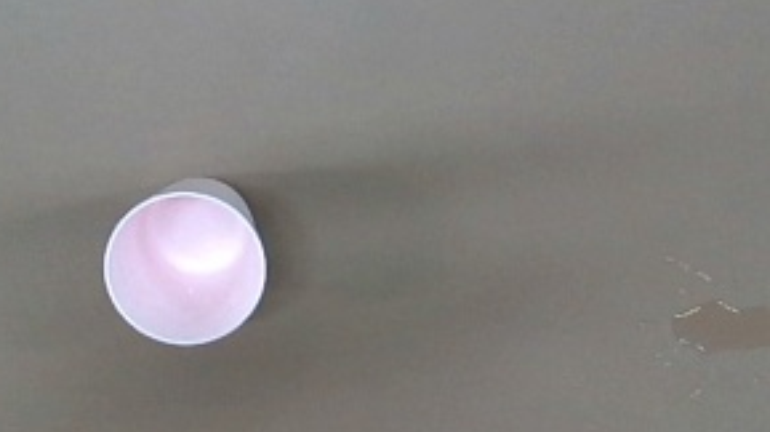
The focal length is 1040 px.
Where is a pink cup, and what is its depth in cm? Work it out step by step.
Location: (182, 262)
Opposite edges: (111, 292), (259, 238)
Apparent size = √((259 − 111)² + (292 − 238)²) = 158 px
Actual size ≈ 8.5 cm
Depth = focal length × actual size / apparent size = 1040 × 8.5 / 158 = 55.9 cm
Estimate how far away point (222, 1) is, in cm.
54.2
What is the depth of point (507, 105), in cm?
56.1
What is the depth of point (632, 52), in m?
0.556
